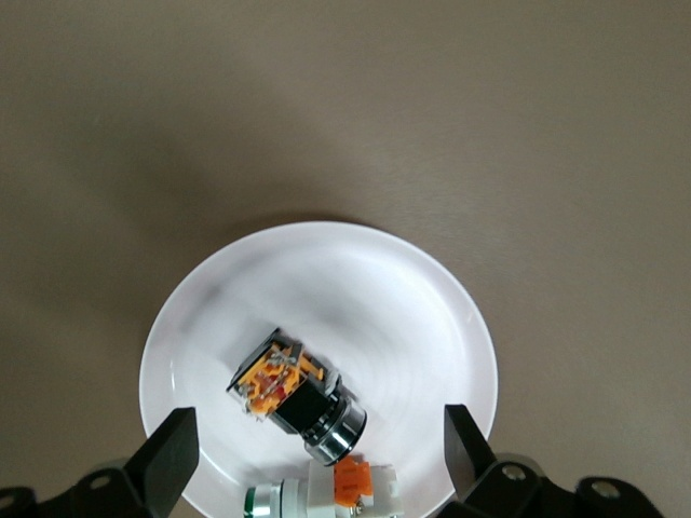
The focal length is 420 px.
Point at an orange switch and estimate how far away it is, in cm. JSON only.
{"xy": [292, 394], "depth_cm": 20.0}
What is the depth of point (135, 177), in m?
0.207
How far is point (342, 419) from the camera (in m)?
0.206
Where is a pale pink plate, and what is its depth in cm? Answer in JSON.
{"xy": [356, 292], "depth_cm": 22.0}
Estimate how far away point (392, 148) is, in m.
0.212
